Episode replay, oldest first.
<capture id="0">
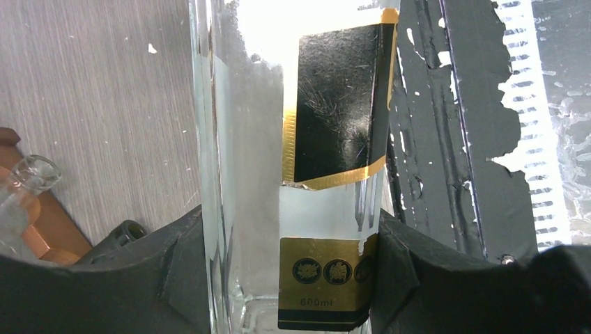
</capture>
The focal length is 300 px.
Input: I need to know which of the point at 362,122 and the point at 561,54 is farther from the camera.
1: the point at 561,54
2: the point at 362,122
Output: 1
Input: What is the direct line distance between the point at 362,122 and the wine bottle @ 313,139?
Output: 1.6 cm
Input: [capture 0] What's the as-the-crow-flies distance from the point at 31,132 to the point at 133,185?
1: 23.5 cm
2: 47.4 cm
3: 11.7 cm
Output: 3
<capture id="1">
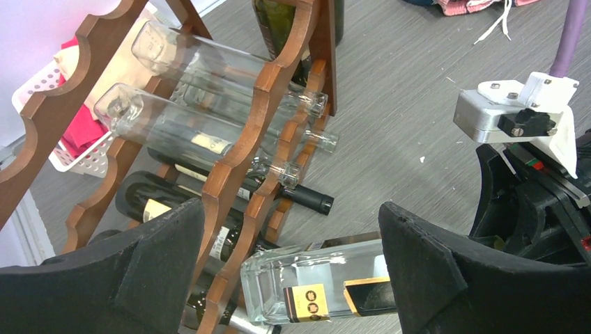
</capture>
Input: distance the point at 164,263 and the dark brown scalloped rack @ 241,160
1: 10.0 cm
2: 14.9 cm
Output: 2
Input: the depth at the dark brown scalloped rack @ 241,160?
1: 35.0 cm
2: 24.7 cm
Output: 2
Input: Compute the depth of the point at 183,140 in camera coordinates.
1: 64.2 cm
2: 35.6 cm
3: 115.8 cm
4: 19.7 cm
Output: 2
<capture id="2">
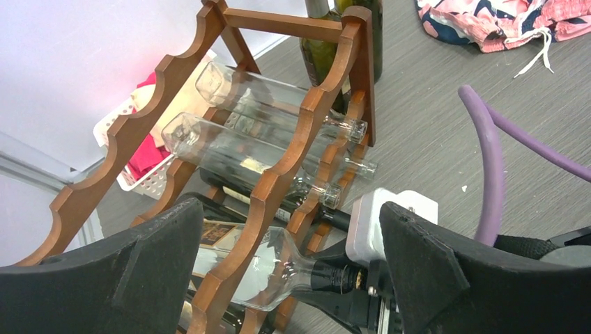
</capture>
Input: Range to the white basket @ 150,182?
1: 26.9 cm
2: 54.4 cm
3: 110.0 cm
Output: 2
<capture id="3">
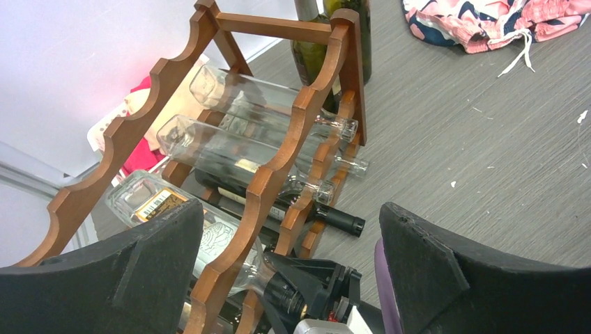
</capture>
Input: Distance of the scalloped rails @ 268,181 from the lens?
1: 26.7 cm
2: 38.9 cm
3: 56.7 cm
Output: 1
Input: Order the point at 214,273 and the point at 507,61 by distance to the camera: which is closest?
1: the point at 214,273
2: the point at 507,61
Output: 1
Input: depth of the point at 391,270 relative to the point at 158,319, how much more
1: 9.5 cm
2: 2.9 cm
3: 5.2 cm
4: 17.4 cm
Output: 2
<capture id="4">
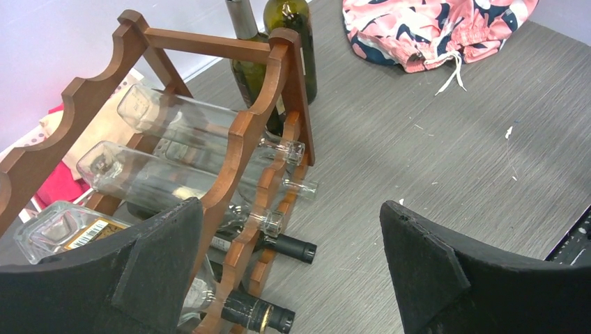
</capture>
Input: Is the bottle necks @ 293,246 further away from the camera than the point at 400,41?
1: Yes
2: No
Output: 2
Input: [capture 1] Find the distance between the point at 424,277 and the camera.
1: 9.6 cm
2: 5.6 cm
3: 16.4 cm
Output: 1
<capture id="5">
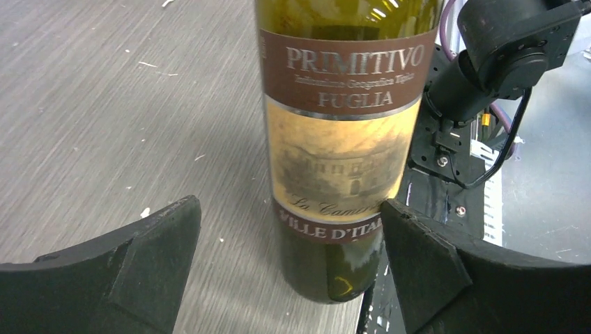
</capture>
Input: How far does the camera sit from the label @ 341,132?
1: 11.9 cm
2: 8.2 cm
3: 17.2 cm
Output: 1
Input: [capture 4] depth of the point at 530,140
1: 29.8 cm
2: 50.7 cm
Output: 2
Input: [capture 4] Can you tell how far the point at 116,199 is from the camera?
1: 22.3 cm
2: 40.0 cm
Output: 2
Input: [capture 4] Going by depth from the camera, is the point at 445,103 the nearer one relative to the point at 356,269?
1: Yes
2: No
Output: 2
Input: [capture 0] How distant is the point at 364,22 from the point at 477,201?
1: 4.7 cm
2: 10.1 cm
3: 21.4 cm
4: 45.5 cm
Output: 3
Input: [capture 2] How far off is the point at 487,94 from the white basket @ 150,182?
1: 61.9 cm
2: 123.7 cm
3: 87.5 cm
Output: 1
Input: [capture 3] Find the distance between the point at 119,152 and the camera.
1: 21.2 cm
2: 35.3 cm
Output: 2
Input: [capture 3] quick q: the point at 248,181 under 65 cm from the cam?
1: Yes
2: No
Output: 1
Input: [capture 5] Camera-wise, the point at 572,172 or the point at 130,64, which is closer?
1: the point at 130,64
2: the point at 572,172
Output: 1
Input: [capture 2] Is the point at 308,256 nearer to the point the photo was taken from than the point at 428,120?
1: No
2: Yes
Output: 2
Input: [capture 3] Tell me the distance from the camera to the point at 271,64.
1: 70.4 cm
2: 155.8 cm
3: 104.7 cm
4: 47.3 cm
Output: 1
